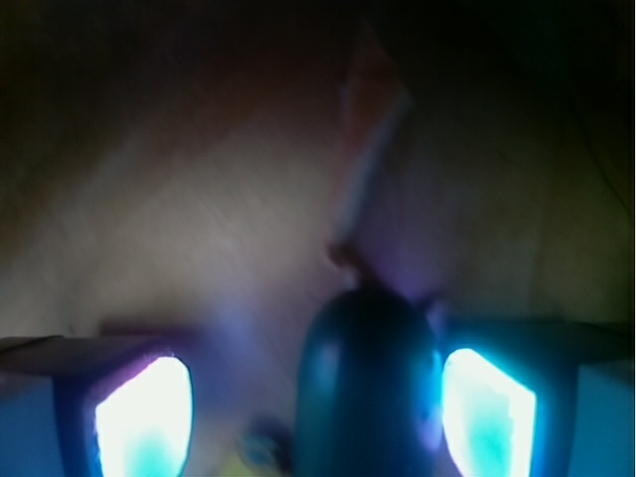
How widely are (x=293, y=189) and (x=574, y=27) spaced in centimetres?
8.3

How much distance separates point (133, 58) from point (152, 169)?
1.21 inches

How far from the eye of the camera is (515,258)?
79mm

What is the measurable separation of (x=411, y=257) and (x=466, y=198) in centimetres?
2.0

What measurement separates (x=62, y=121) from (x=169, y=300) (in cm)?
5.9

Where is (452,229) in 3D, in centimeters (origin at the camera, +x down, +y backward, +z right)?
(-0.4, -8.0, 3.7)

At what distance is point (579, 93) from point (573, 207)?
2.8 cm

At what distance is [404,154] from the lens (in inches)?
3.14

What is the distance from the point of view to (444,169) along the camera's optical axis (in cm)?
7.9

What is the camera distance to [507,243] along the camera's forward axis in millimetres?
79

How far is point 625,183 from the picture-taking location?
2.89 inches

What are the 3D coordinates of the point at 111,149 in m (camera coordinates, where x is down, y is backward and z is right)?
(-0.025, -0.086, -0.051)

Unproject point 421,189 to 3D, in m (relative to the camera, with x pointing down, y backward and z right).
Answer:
(-0.013, -0.080, 0.029)

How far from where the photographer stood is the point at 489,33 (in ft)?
0.246

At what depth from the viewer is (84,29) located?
0.277 feet

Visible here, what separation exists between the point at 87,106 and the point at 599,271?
0.466ft

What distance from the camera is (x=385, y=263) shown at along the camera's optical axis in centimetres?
8.3

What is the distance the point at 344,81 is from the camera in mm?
79
